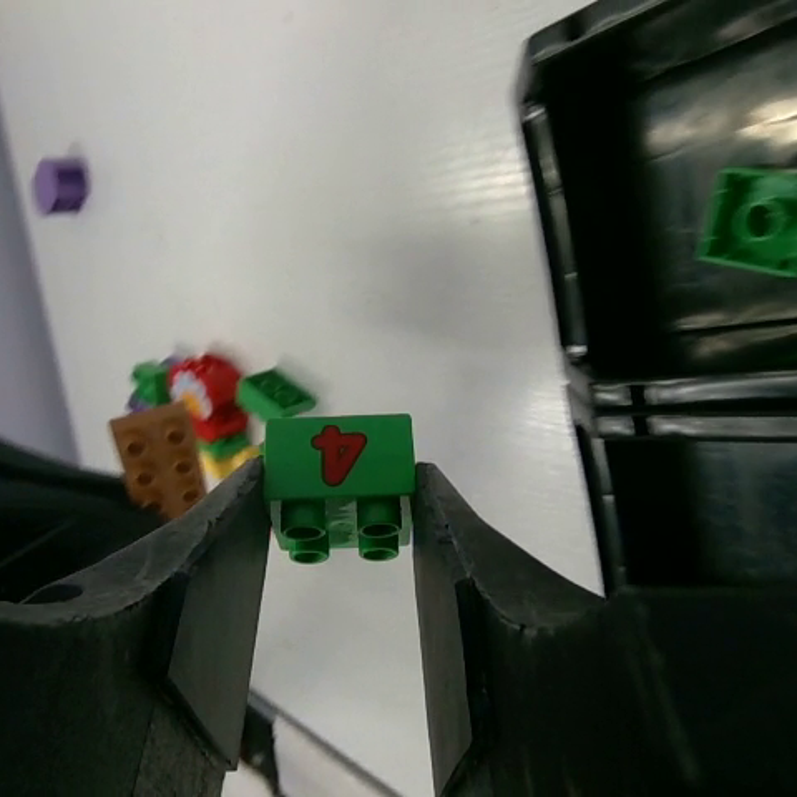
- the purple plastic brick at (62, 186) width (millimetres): 50
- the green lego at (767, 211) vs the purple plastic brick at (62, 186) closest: green lego
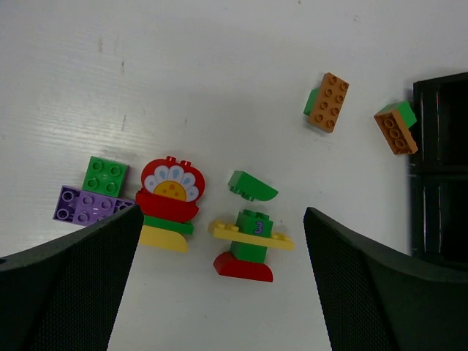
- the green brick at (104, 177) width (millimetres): 33
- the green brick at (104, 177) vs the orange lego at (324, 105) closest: green brick
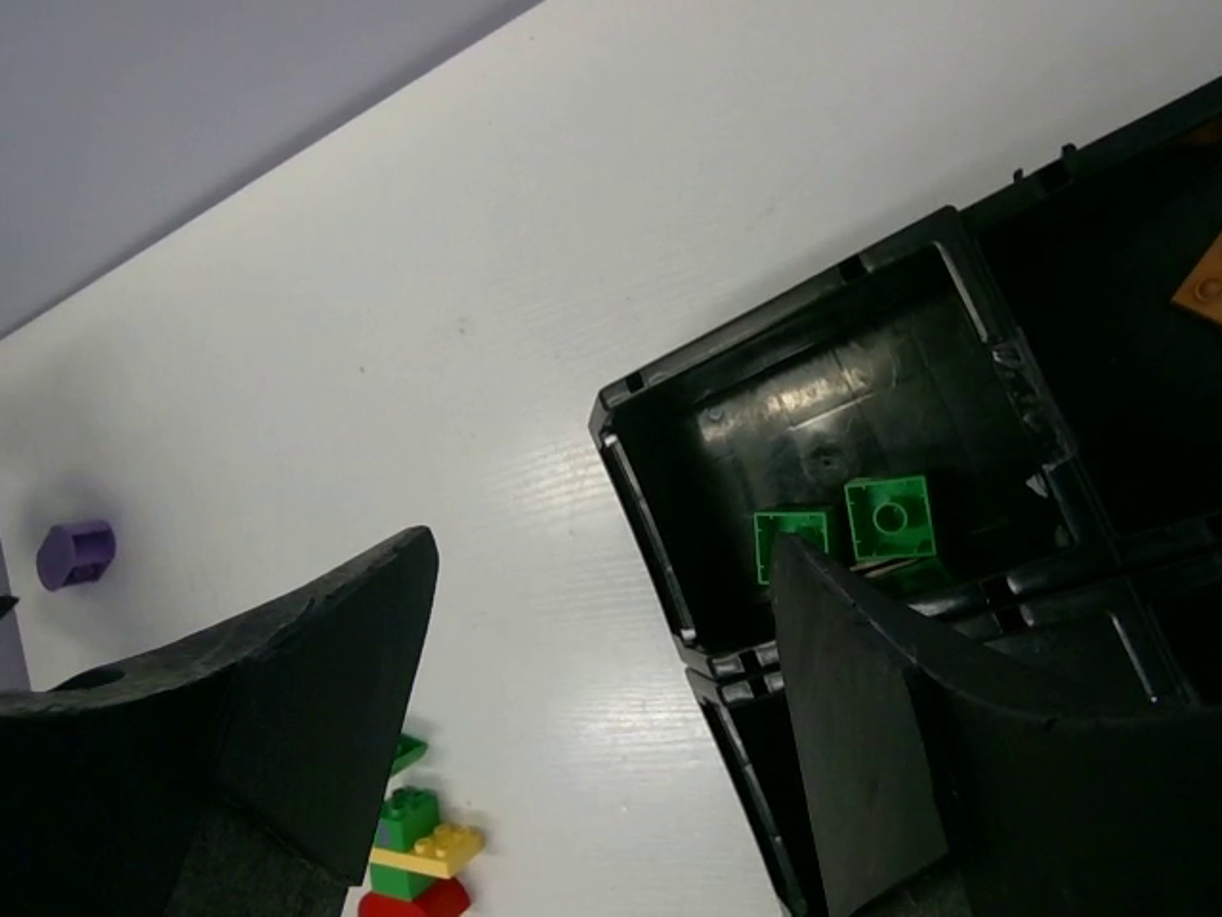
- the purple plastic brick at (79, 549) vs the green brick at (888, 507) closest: green brick
